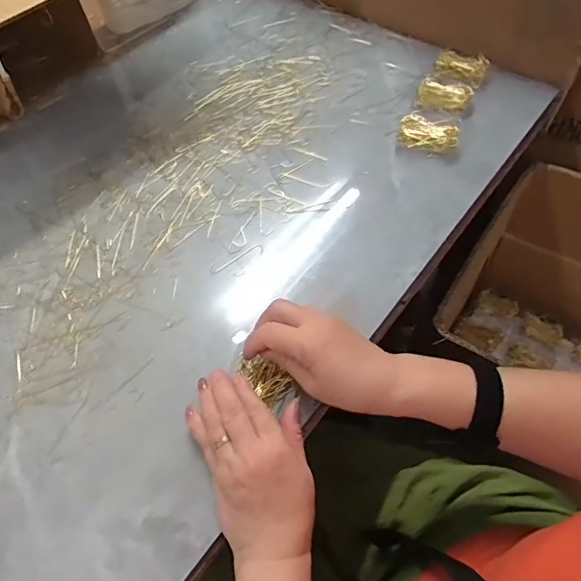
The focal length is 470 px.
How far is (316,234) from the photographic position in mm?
526

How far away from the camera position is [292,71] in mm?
705

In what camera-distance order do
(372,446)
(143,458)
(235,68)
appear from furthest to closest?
(235,68)
(372,446)
(143,458)

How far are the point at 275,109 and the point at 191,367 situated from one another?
1.307 feet

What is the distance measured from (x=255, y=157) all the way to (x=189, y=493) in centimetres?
40.7

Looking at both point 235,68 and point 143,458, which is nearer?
point 143,458

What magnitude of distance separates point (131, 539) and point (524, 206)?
0.705 meters

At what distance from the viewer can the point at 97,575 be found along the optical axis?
0.359m

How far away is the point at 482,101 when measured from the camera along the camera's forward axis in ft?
2.062

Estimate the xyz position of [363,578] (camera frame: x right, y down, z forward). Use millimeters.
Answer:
(78, 308, 503)

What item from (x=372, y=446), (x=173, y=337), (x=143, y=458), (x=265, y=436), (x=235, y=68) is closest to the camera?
(x=265, y=436)

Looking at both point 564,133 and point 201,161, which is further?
point 564,133

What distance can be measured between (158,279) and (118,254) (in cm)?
6.1

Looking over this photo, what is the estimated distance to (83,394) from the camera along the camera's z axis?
436mm

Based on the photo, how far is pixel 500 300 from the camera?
89.5cm

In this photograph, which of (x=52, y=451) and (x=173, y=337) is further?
(x=173, y=337)

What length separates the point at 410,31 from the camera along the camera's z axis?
747 millimetres

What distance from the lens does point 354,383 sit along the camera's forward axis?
1.242ft

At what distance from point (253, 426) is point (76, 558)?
170 millimetres

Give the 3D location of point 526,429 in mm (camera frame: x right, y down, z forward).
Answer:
(186, 109, 371)

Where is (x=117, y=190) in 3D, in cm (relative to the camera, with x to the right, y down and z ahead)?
(-21.5, -12.5, 58.3)

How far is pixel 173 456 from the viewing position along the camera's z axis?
0.403 meters

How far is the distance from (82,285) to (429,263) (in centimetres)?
37.5
